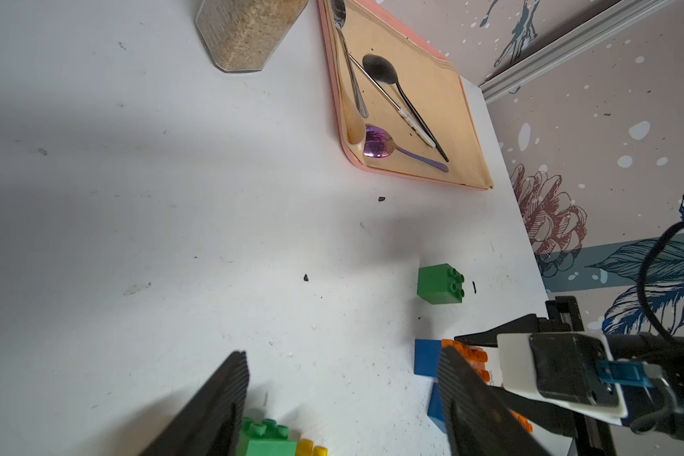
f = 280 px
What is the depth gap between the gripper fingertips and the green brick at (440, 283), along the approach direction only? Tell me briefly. 17.7 cm.
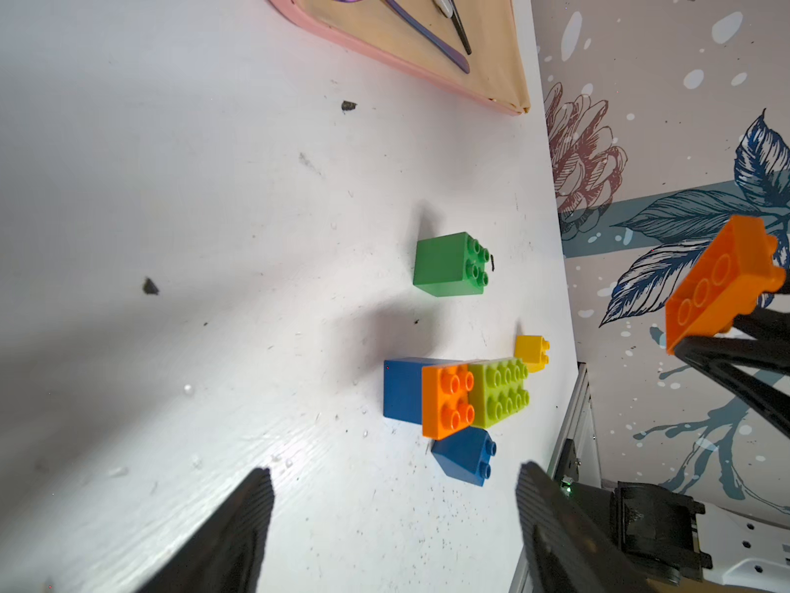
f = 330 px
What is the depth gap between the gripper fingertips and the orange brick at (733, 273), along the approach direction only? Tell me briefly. 5.8 cm.
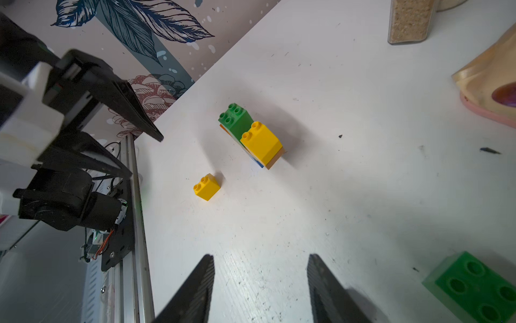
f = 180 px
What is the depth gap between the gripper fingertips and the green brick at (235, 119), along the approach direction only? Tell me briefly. 16.2 cm.
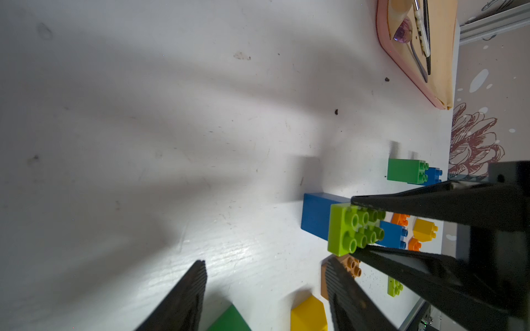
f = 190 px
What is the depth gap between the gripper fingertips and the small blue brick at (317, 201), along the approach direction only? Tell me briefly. 6.8 cm.
